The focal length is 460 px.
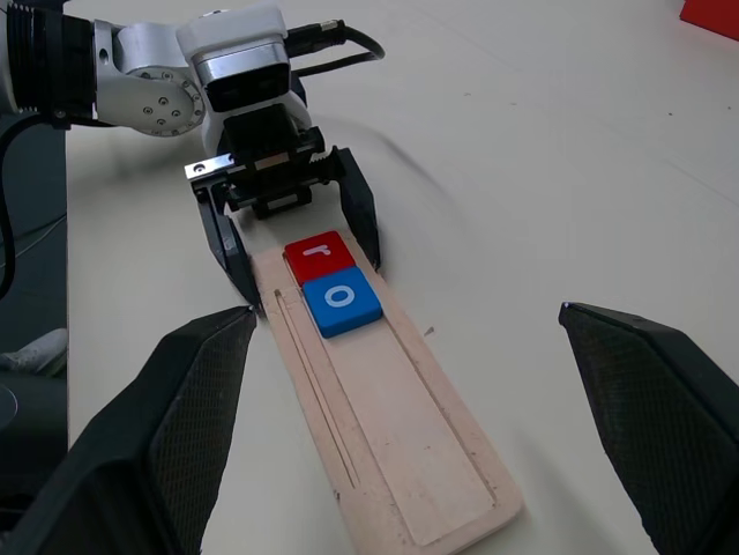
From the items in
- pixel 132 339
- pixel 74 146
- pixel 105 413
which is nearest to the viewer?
pixel 105 413

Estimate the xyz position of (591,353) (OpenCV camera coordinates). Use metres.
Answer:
(0.046, 0.016, 0.092)

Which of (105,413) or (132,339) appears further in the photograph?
(132,339)

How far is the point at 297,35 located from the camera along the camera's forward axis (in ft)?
0.820

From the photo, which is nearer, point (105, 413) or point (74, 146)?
point (105, 413)

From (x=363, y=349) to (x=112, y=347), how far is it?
12.9 cm

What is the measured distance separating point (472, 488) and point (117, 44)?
11.94 inches

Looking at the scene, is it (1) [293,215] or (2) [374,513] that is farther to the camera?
(1) [293,215]

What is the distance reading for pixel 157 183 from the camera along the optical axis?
1.043ft

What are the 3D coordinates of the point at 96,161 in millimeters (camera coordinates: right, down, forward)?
(-199, -85, 338)

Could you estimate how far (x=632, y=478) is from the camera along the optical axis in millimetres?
77

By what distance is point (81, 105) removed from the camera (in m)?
0.275

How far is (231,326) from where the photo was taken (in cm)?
8.7

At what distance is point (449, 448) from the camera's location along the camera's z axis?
0.181 m

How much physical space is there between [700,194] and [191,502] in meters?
0.338

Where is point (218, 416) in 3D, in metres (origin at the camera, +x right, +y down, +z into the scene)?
(-0.025, 0.024, 0.079)

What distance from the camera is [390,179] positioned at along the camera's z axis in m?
0.302

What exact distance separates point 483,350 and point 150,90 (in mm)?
247

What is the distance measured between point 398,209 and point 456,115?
12.3 centimetres

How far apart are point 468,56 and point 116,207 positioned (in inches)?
13.13

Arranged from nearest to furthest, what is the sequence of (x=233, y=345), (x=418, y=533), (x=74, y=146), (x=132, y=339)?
(x=233, y=345) → (x=418, y=533) → (x=132, y=339) → (x=74, y=146)

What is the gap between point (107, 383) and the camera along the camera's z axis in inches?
8.63

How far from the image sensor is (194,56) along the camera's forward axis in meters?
0.187
